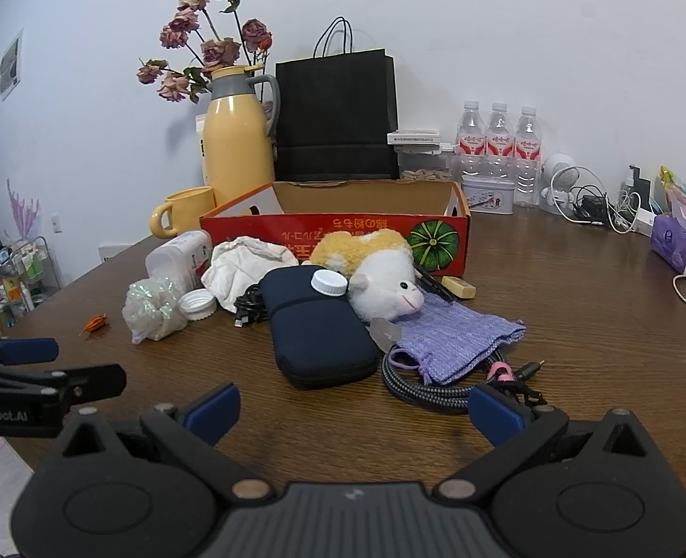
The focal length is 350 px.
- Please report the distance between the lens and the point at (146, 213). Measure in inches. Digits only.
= 43.0
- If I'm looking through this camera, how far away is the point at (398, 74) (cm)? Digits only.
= 70.2
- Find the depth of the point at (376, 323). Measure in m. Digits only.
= 0.272
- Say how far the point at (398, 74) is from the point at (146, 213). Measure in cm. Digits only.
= 93.2
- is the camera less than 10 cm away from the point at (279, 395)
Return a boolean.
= false
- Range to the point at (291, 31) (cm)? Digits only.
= 71.5
